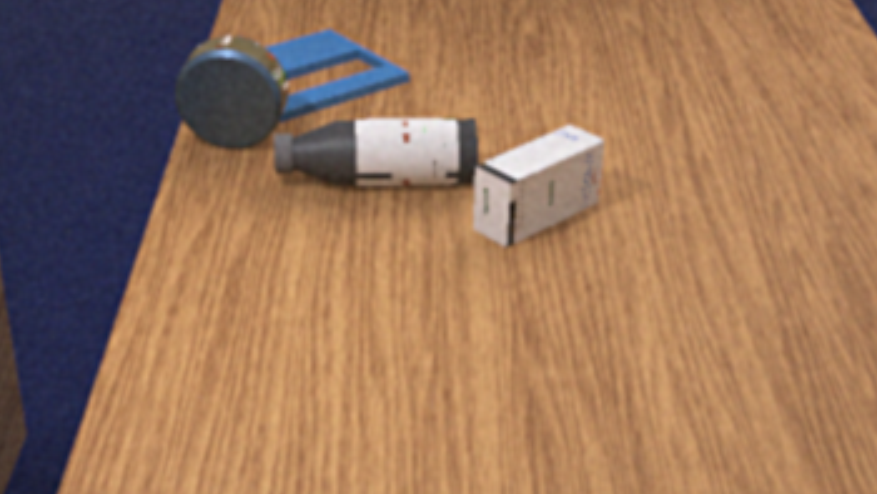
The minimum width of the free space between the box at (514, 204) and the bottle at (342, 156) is 3.4 cm.
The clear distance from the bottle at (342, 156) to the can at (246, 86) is 3.1 cm.
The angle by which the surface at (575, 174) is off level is 90 degrees.
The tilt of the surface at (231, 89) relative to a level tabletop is 90 degrees.
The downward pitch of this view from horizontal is 31 degrees.
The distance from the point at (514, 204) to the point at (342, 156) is 14.0 cm.
